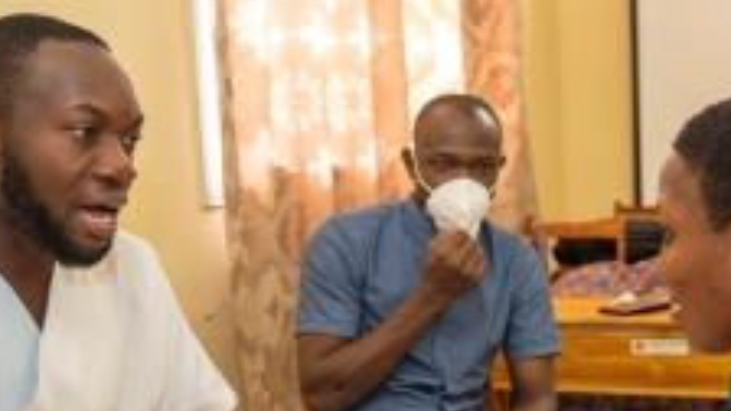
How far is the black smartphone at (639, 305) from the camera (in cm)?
289.5
